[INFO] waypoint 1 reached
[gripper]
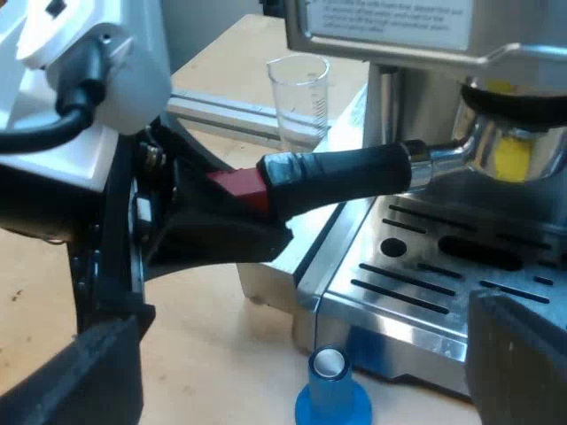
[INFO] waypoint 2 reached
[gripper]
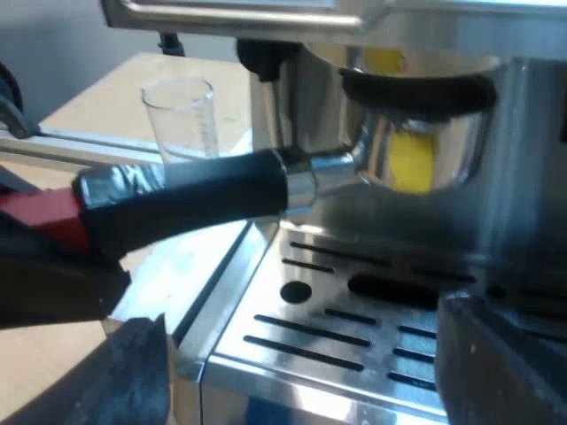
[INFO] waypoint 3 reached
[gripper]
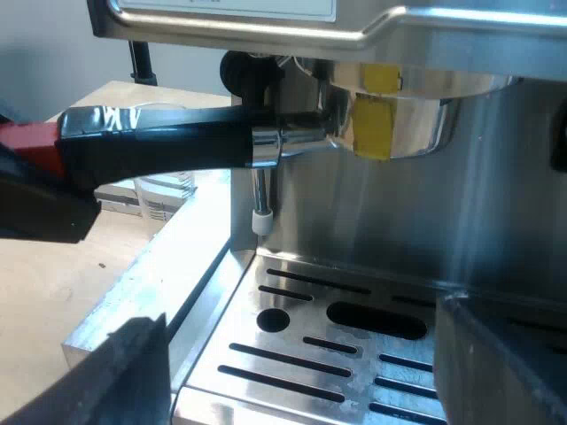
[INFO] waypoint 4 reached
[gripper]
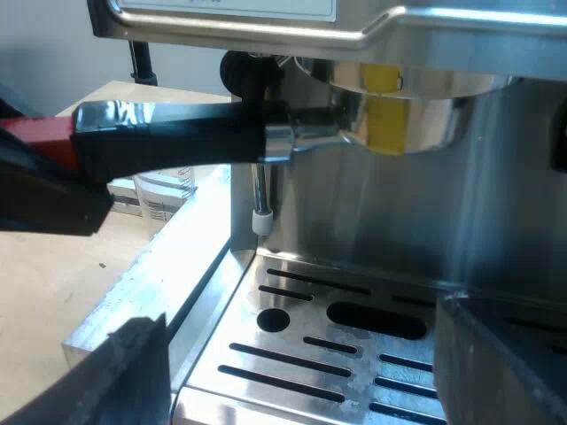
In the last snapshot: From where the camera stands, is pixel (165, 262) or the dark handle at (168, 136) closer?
dark handle at (168, 136)
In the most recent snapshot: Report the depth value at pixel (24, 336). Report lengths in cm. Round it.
37
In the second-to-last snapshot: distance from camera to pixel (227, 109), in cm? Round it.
22
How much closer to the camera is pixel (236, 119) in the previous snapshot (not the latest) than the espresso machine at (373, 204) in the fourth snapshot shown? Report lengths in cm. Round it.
10
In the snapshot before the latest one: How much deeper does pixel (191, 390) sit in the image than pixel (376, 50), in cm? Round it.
11
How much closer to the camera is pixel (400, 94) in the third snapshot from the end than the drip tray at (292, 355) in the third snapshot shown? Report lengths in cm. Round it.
9
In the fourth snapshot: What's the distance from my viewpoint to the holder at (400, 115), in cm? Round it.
21
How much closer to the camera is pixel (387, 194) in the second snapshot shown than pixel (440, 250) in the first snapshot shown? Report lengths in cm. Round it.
6
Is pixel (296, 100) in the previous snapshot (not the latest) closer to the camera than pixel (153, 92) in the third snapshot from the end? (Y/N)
Y
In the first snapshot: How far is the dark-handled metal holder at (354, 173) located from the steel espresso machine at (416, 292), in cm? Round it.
13
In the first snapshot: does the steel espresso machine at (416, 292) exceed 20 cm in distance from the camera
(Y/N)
Y
